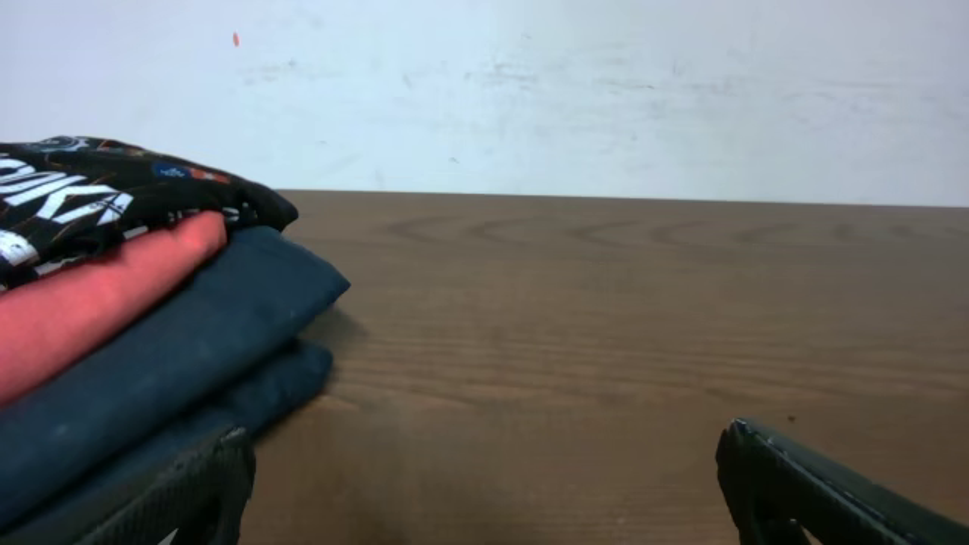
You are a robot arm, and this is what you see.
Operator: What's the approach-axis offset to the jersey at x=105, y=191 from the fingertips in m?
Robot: 0.152m
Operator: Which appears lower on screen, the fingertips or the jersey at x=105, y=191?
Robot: the fingertips
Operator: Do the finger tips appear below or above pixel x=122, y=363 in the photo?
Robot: below
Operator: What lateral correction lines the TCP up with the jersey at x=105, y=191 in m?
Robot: 0.180m left
